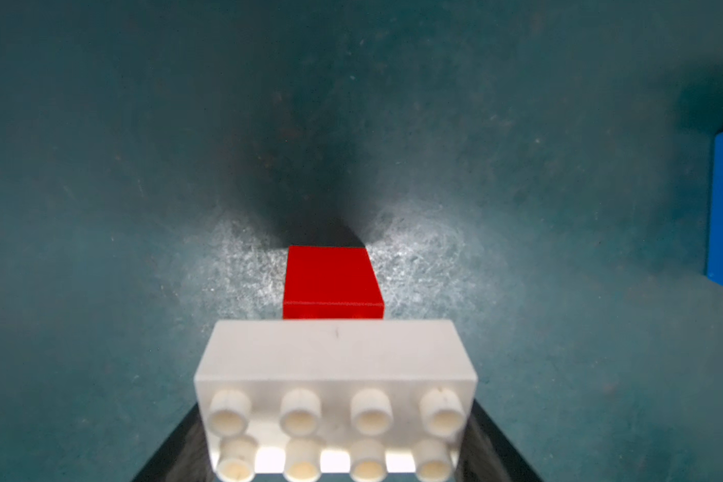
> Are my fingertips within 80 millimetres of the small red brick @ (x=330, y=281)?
Yes
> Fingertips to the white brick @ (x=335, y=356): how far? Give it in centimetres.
~2.8 centimetres
